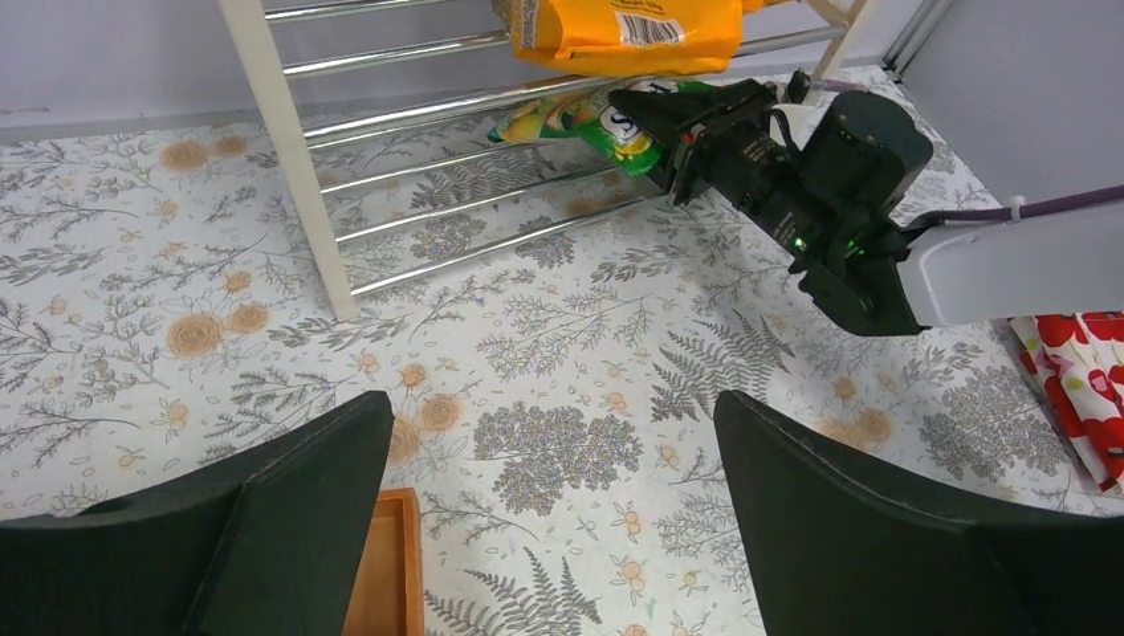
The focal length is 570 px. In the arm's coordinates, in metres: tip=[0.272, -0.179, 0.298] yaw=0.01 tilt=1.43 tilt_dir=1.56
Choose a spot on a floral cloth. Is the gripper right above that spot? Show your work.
Floral cloth: at (550, 418)
Going straight down, the gripper lands at: (497, 570)
Offset right in the image ≈ 0.035 m
Offset up in the image ≈ 0.114 m
Image right, in the arm's axes = (cos(yaw), sin(yaw)) = (cos(0.01), sin(0.01)) = (1.000, 0.010)
Image up, in the arm's axes = (-sin(yaw), cos(yaw)) = (-0.010, 1.000)
Move = offset right × image right + offset up × image up = 0.035 × (1.000, 0.010) + 0.114 × (-0.010, 1.000) = (0.034, 0.114) m
Target = tip + move = (0.272, -0.179) + (0.034, 0.114) = (0.306, -0.065) m
Distance to move = √(0.034² + 0.114²) = 0.119 m
Lined up (within 0.02 m)? 0.119 ≥ 0.02, so no
